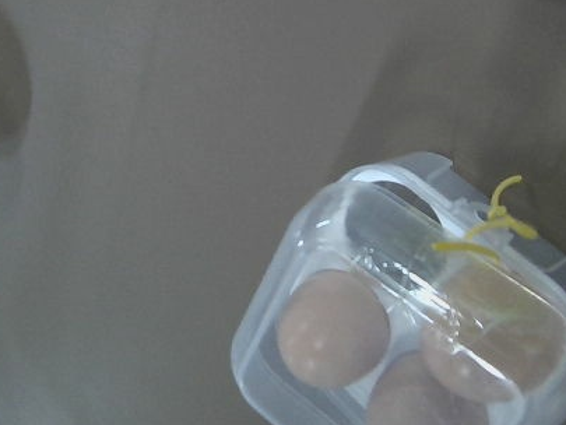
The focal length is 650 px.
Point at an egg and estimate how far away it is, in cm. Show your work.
Location: (334, 320)
Endpoints: (291, 372), (372, 291)
Apparent size = √((372 - 291)² + (372 - 291)²) = 115 px
True size ≈ 4.4 cm
Distance from the camera = focal length × true size / apparent size = 650 × 4.4 / 115 = 24.9 cm
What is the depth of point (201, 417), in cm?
39.0
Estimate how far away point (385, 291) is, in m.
0.251
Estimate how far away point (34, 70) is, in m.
0.436
